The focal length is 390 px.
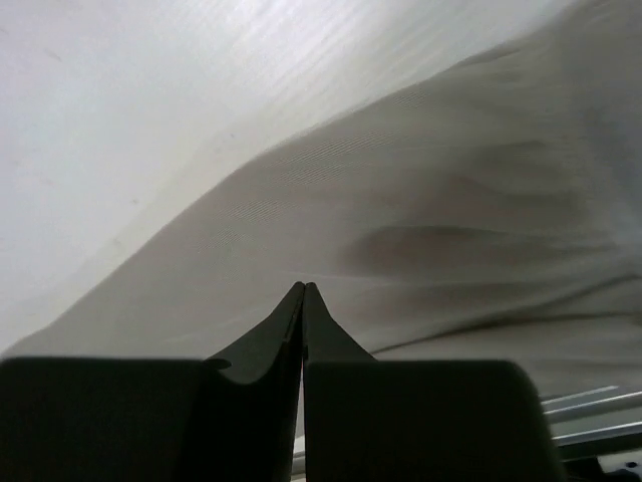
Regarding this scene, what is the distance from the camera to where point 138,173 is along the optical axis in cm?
21.1

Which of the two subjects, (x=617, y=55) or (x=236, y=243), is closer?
(x=617, y=55)

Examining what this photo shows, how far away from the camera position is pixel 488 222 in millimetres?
187

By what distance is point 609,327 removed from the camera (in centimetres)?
20.6

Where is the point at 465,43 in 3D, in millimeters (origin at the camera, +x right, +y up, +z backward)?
(56, 79, -150)

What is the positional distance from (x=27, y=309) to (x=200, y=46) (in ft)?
0.81

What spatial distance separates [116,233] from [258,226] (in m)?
0.09

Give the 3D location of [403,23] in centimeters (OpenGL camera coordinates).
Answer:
(3.2, 8.7, -15.1)

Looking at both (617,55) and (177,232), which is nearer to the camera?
(617,55)

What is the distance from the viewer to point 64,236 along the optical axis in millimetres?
246

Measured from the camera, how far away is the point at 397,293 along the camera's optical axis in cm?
22.2

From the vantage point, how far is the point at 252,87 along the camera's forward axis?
0.17 m

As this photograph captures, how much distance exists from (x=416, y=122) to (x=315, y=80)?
4.7cm

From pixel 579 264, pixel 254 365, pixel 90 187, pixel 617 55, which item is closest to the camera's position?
pixel 254 365

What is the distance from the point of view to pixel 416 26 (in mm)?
151

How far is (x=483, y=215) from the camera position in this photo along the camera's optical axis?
0.19 m

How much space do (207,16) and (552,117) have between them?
0.488ft

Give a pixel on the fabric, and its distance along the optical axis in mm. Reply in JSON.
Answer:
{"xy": [421, 201], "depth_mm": 187}
